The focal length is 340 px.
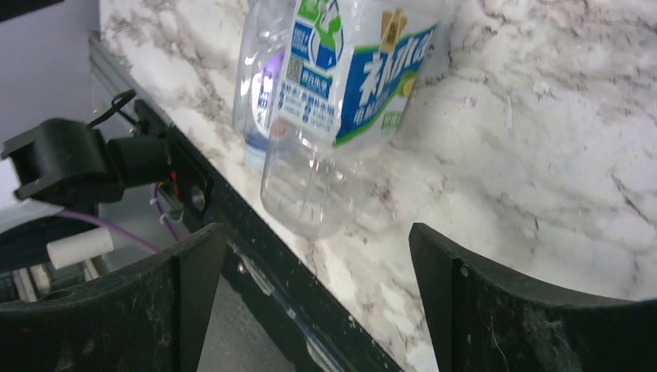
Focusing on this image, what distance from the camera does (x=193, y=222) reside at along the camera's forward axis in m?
0.440

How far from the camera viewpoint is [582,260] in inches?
6.46

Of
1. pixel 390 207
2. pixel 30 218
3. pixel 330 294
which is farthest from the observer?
pixel 30 218

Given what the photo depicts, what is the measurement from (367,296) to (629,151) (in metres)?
0.189

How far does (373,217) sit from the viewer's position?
0.802 feet

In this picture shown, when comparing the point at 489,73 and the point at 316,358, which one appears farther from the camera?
the point at 316,358

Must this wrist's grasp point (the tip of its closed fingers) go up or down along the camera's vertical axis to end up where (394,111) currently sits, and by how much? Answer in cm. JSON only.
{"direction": "up", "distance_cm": 6.1}

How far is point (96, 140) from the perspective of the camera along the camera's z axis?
0.358 meters

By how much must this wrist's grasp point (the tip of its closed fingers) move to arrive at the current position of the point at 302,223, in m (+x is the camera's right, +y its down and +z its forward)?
(-0.011, 0.003, 0.056)

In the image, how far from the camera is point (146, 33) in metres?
0.414

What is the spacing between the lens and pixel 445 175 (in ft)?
0.658

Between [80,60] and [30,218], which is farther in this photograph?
[80,60]

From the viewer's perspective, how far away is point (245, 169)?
13.31 inches

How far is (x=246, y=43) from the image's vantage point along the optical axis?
215 millimetres

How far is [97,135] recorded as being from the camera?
14.36 inches

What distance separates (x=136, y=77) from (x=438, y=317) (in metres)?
0.509

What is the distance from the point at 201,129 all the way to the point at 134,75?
18.2 cm

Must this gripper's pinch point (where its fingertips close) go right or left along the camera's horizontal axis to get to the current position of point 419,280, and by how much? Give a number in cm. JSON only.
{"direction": "right", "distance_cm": 4.2}

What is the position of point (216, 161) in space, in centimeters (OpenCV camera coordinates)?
(-12.7, -3.0, 37.2)

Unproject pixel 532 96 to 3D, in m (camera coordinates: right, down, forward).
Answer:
(0.098, -0.045, 0.162)

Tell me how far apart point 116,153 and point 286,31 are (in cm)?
28.8

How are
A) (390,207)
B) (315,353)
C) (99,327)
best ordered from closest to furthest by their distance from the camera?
1. (99,327)
2. (390,207)
3. (315,353)

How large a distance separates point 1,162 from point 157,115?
17.0 cm

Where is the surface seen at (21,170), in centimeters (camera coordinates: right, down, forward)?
(-29.9, -1.8, 32.1)

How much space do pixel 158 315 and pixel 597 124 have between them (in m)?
0.187

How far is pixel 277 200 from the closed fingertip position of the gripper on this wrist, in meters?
0.066

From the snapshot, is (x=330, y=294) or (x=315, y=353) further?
(x=315, y=353)
